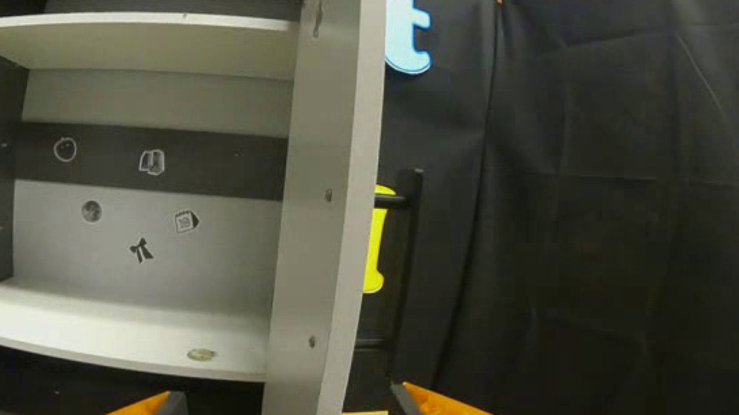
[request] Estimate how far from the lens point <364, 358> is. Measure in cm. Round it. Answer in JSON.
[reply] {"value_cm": 118}
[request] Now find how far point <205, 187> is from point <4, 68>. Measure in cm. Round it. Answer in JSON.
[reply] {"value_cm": 43}
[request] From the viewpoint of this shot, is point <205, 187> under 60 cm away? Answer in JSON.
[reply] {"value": false}
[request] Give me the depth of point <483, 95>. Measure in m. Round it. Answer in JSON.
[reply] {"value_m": 1.27}
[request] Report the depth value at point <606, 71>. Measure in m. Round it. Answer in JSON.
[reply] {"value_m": 0.93}
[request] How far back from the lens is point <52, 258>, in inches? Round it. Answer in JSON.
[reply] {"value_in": 25}
